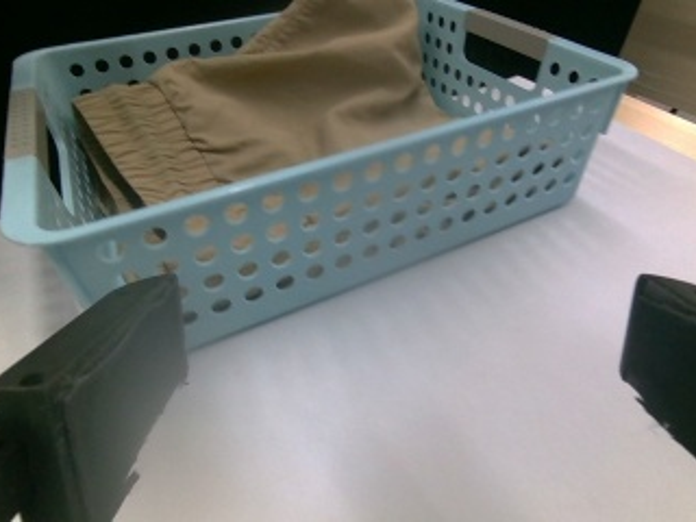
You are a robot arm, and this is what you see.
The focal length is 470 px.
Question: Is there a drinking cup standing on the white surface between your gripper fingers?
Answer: No, there is no cup between your gripper fingers.

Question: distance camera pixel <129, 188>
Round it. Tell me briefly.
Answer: Somewhere near 0.27 m.

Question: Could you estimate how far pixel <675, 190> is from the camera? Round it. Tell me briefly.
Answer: 0.29 m.

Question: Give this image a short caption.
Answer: Brown garment in a light blue basket

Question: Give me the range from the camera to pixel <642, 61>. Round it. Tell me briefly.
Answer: Roughly 1.29 m from the viewpoint.

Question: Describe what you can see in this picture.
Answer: A light blue plastic basket with round holes sits on a pale surface holding a brown piece of clothing, with two dark gripper fingers in the foreground.

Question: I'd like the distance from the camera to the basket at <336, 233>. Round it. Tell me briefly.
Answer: It's 0.21 m away.

